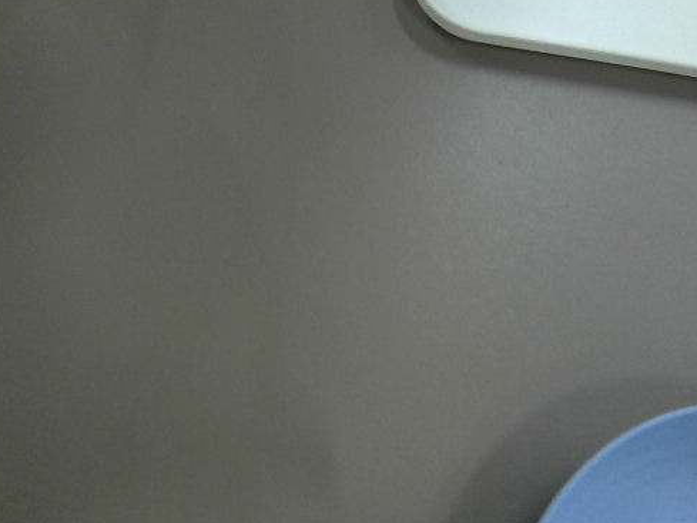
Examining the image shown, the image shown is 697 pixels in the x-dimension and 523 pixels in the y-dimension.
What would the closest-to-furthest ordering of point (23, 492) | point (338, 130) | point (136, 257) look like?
point (23, 492) → point (136, 257) → point (338, 130)

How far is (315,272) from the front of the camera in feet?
0.898

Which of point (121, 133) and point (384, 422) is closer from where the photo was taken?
point (384, 422)

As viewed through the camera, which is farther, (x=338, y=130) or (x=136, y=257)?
(x=338, y=130)

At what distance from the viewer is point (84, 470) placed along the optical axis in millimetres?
234

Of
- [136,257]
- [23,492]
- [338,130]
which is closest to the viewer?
[23,492]

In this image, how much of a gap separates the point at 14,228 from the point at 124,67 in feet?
0.282

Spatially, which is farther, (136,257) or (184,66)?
(184,66)

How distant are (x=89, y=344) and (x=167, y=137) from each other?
9.4 cm

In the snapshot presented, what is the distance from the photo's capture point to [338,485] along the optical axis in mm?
244

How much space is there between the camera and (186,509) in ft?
0.767

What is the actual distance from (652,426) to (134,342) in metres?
0.197

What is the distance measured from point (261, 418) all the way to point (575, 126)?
20.2cm

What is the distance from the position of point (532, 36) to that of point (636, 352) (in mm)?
159

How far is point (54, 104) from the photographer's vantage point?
0.285 metres

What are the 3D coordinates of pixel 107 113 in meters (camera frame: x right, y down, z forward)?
(-0.102, -0.063, 0.287)

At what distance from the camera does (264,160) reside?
29.0 cm

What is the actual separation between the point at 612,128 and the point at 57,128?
253 mm

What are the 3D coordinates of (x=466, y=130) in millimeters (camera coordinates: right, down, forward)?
(55, -61, 310)

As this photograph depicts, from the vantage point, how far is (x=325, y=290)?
0.272 m

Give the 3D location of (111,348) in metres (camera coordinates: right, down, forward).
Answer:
(-0.089, 0.033, 0.251)

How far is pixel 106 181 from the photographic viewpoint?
0.905ft

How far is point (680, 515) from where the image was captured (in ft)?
0.827
